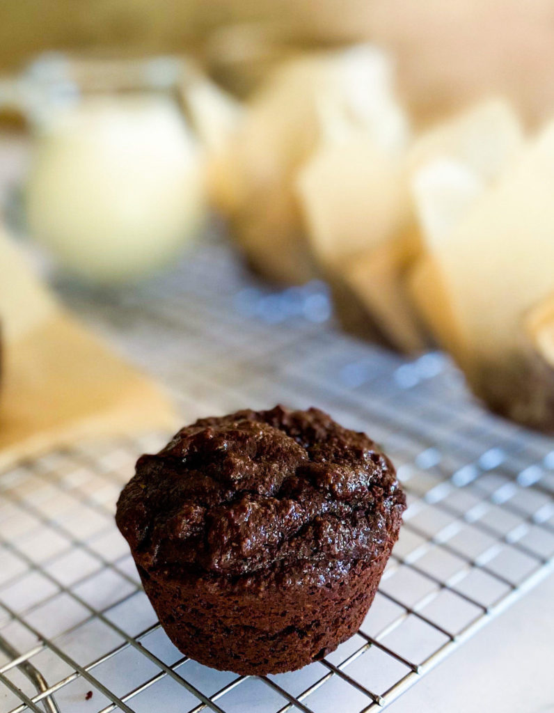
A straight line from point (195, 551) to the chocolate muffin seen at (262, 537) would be 16 mm long.
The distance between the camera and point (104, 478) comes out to 407 mm.
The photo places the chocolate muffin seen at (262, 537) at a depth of 281 mm.
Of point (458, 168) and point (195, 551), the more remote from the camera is point (458, 168).
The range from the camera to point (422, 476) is 400 mm.
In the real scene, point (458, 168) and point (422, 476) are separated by 110 mm, point to point.
